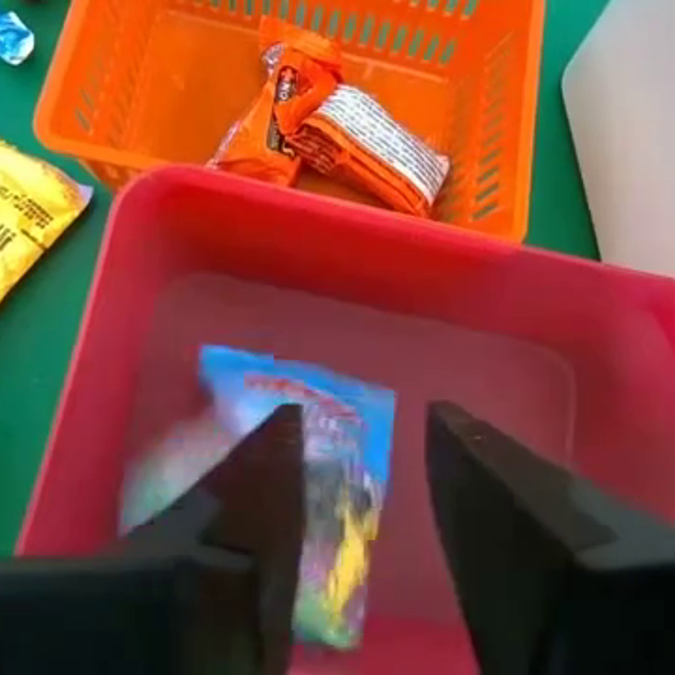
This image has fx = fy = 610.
The red bin @ (644, 375) is on the left or the right of the end effector?
Right
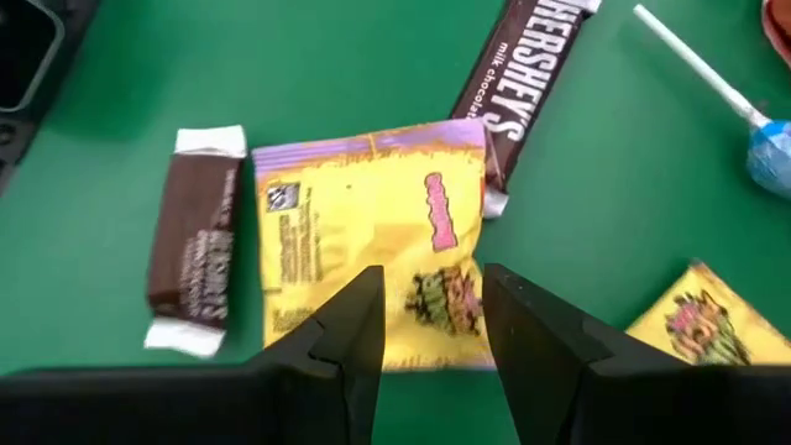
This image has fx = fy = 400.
The blue lollipop @ (765, 156) is on the left or the right of the end effector?
Right
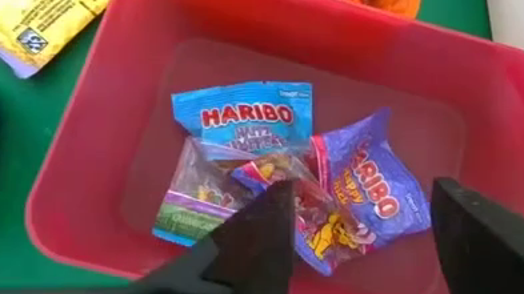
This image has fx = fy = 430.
The red bin @ (292, 52) is on the left or the right of the end effector?
Left
